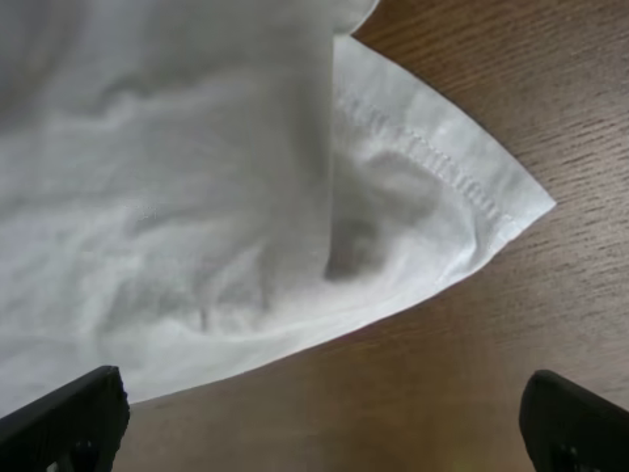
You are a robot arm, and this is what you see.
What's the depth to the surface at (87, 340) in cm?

19.5 centimeters.

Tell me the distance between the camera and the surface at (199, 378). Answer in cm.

20.2 centimeters.

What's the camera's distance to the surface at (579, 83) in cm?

12.5 centimeters.

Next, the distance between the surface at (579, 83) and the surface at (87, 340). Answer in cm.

21.7 centimeters.

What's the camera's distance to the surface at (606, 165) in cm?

13.7 centimeters.

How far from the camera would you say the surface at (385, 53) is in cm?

12.6 centimeters.

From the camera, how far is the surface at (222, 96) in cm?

13.6 centimeters.

